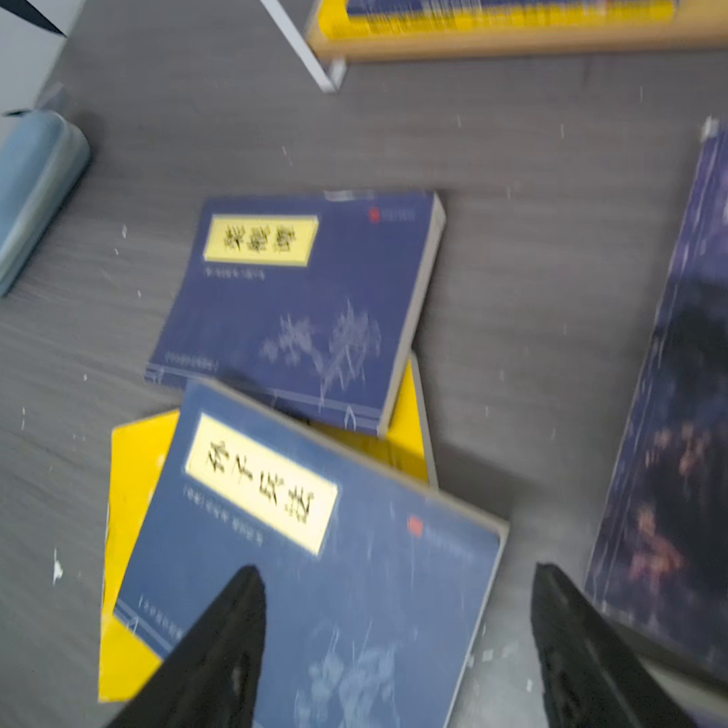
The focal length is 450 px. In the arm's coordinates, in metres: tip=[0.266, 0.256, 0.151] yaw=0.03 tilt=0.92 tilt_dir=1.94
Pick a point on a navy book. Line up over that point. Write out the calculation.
Navy book: pixel (300, 299)
Where the gripper would land: (495, 553)
Gap right in the image: about -0.110 m
Gap up in the image: about 0.128 m
Image right, in the arm's axes = (cos(yaw), sin(yaw)) = (cos(0.03), sin(0.03)) = (1.000, 0.030)
Image up, in the arm's axes = (-sin(yaw), cos(yaw)) = (-0.030, 1.000)
Move = gap right * image right + gap up * image up = -0.110 * (1.000, 0.030) + 0.128 * (-0.030, 1.000) = (-0.114, 0.125) m
New position = tip + move = (0.266, 0.256) + (-0.114, 0.125) = (0.152, 0.381) m
Distance to move = sqrt((-0.114)^2 + 0.125^2) = 0.169 m
Lined up already (within 0.02 m)? 0.169 >= 0.02, so no
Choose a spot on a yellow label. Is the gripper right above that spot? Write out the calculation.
Yellow label: pixel (277, 490)
Where the gripper would land: (495, 553)
Gap right in the image: about -0.106 m
Gap up in the image: about 0.025 m
Image right, in the arm's axes = (cos(yaw), sin(yaw)) = (cos(0.03), sin(0.03)) = (1.000, 0.030)
Image up, in the arm's axes = (-sin(yaw), cos(yaw)) = (-0.030, 1.000)
Move = gap right * image right + gap up * image up = -0.106 * (1.000, 0.030) + 0.025 * (-0.030, 1.000) = (-0.107, 0.022) m
New position = tip + move = (0.266, 0.256) + (-0.107, 0.022) = (0.159, 0.278) m
Distance to move = sqrt((-0.107)^2 + 0.022^2) = 0.109 m
Lined up (within 0.02 m)? 0.109 >= 0.02, so no
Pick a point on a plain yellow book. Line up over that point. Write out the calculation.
Plain yellow book: pixel (142, 439)
Where the gripper would land: (495, 553)
Gap right in the image: about -0.223 m
Gap up in the image: about 0.058 m
Image right, in the arm's axes = (cos(yaw), sin(yaw)) = (cos(0.03), sin(0.03)) = (1.000, 0.030)
Image up, in the arm's axes = (-sin(yaw), cos(yaw)) = (-0.030, 1.000)
Move = gap right * image right + gap up * image up = -0.223 * (1.000, 0.030) + 0.058 * (-0.030, 1.000) = (-0.225, 0.051) m
New position = tip + move = (0.266, 0.256) + (-0.225, 0.051) = (0.041, 0.307) m
Distance to move = sqrt((-0.225)^2 + 0.051^2) = 0.231 m
Lined up already (within 0.02 m)? 0.231 >= 0.02, so no
